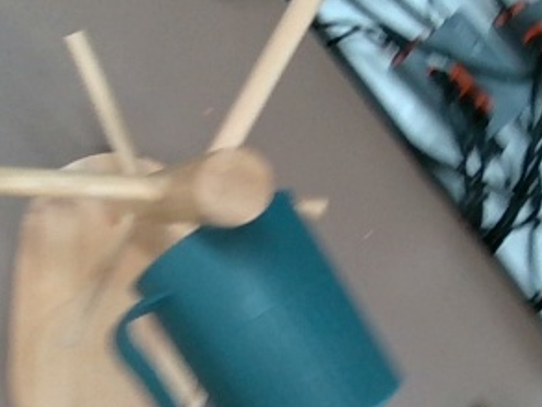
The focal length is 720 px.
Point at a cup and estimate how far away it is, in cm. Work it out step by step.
Pixel: (248, 300)
Edges: (155, 402), (343, 287)
Apparent size = sqrt((343 - 155)^2 + (402 - 287)^2) = 220 px
Actual size: about 8.0 cm
Distance = focal length * actual size / apparent size = 720 * 8.0 / 220 = 26.2 cm
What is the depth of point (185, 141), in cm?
50.9
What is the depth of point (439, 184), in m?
0.572
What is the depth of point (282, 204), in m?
0.254
